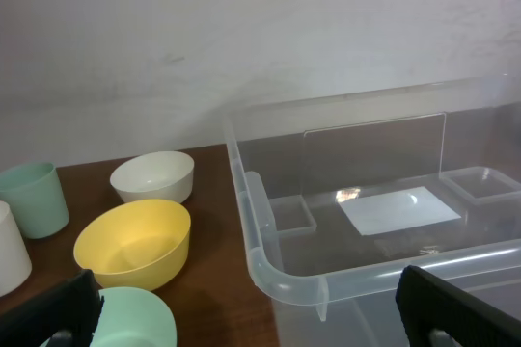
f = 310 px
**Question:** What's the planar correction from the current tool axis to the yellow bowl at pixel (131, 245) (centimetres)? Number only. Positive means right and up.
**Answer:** (-14.4, -16.8)

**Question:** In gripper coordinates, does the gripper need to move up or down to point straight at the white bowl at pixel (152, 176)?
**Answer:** down

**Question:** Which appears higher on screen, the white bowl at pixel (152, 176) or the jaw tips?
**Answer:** the white bowl at pixel (152, 176)

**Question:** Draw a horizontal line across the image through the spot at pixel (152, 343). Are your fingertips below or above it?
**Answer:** above

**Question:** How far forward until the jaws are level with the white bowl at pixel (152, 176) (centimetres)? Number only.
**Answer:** 37.4

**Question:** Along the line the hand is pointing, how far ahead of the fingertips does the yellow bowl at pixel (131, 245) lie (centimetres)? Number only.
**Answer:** 22.6

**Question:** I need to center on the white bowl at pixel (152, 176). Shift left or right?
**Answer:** left

